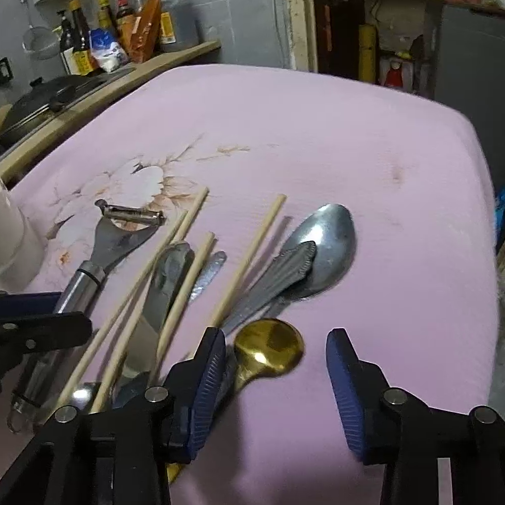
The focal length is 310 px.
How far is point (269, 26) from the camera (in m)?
0.626
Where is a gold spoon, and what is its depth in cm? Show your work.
Location: (267, 346)
Edges: (237, 361), (300, 334)
Size in pixels = sqrt((300 - 237)^2 + (361 - 334)^2) = 69 px
Actual size: about 2.8 cm
Distance from the camera = focal length * actual size / size in pixels = 310 * 2.8 / 69 = 12.6 cm
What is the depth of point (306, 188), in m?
0.202
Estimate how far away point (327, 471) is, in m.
0.094
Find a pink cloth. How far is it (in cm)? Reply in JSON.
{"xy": [275, 494], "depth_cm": 8.9}
